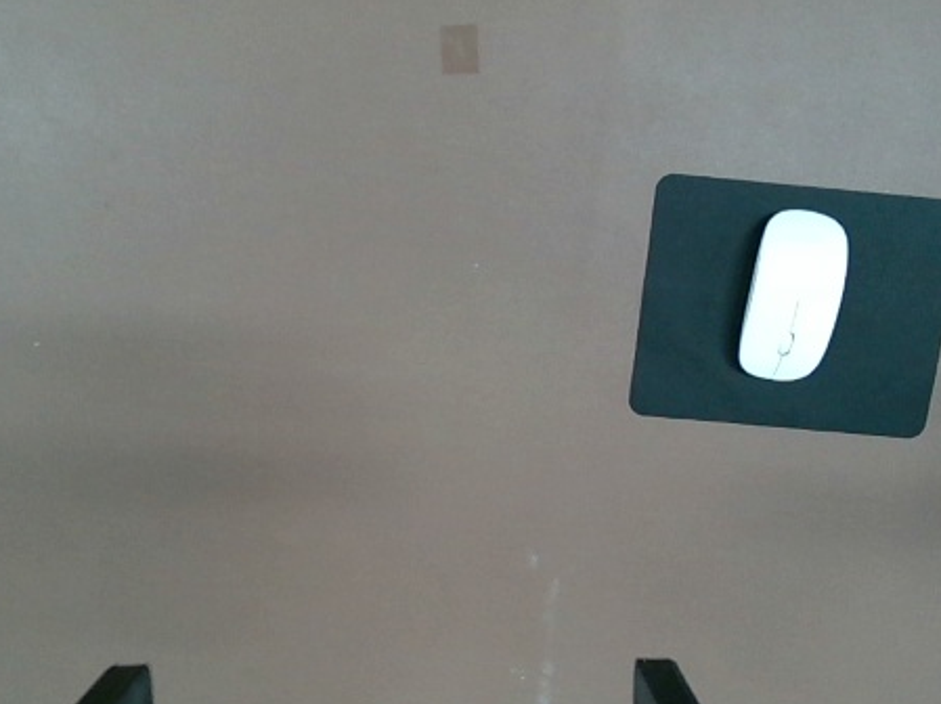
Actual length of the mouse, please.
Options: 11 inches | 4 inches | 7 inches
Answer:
4 inches
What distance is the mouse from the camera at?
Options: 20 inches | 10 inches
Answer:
20 inches
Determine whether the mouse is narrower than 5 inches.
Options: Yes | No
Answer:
Yes
